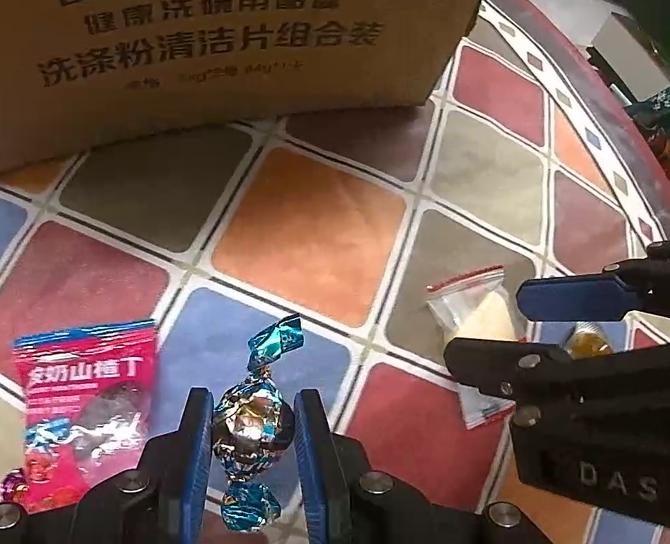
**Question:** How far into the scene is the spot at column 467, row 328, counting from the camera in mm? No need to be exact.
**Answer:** 172 millimeters.

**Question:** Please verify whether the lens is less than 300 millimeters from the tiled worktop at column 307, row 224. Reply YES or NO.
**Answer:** YES.

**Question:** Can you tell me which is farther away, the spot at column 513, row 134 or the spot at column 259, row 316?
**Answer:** The spot at column 513, row 134.

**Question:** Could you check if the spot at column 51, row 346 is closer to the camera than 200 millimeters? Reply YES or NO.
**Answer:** YES.

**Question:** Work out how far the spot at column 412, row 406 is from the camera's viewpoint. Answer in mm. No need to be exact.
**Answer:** 161 millimeters.

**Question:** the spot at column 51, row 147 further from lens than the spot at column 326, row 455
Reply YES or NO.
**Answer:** YES.

